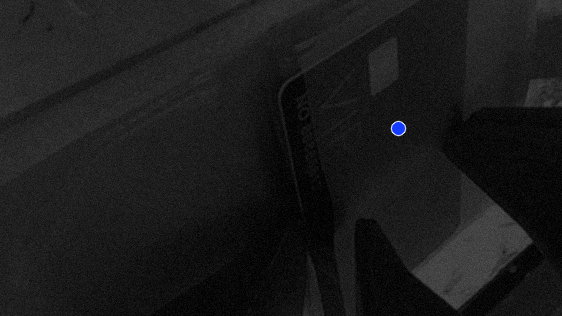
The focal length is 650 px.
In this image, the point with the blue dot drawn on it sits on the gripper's right.
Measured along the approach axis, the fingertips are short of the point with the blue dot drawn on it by 0.8 inches.
